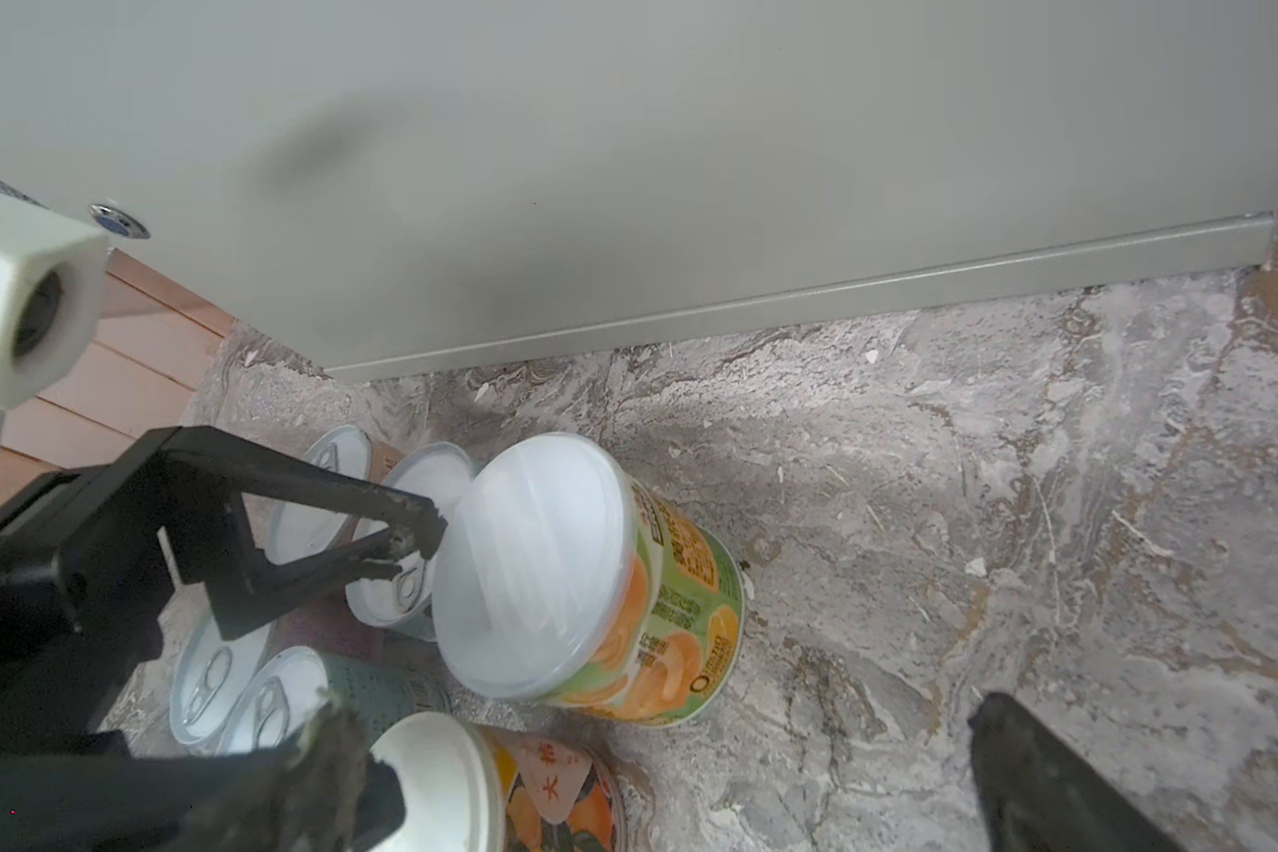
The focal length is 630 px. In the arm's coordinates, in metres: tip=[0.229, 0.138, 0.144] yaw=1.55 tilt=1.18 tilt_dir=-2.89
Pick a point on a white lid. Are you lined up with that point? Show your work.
White lid: at (530, 564)
Spot straight below the gripper: (898, 791)
Gap right in the image ≈ -0.072 m
Gap up in the image ≈ 0.053 m
Image right, in the arm's axes = (cos(yaw), sin(yaw)) = (cos(1.55), sin(1.55)) = (0.021, 1.000)
Image up, in the arm's axes = (-sin(yaw), cos(yaw)) = (-1.000, 0.021)
Move = gap right * image right + gap up * image up = -0.072 * (0.021, 1.000) + 0.053 * (-1.000, 0.021) = (-0.055, -0.071) m
Target = tip + move = (0.229, 0.138) + (-0.055, -0.071) = (0.174, 0.067) m
Length of the move = sqrt((-0.055)^2 + (-0.071)^2) = 0.090 m
Lined up (within 0.02 m)? 0.090 >= 0.02, so no
